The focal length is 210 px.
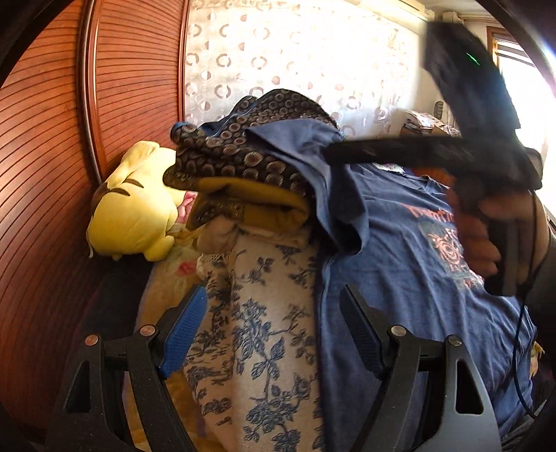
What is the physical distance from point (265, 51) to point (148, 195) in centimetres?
184.7

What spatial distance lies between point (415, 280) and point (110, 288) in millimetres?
605

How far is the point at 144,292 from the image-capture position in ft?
1.354

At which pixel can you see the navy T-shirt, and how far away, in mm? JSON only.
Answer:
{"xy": [400, 271], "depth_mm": 209}

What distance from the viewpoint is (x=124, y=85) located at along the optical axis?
1.419ft

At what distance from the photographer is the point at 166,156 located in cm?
54.0

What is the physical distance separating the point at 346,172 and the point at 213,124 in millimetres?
205

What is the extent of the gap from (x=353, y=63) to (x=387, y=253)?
215.4cm

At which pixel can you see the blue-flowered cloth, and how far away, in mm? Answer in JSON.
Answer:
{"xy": [257, 330], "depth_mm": 154}

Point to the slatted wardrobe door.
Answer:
(52, 156)

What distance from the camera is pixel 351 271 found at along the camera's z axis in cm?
20.5

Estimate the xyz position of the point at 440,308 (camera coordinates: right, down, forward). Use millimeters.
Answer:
(185, 82, 172)

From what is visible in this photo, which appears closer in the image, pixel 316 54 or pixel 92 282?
pixel 92 282

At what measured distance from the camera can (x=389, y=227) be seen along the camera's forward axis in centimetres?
26.5

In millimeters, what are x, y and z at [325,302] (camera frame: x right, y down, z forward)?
(46, 60, 175)

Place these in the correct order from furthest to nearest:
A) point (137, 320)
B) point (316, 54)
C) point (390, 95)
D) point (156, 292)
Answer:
point (390, 95) > point (316, 54) > point (156, 292) > point (137, 320)

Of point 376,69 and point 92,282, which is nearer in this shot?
point 92,282

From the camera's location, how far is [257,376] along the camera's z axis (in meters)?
0.126

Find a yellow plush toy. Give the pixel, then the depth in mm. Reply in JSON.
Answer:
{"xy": [132, 209], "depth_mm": 404}

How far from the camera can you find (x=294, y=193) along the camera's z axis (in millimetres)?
191

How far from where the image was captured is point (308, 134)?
0.788 feet
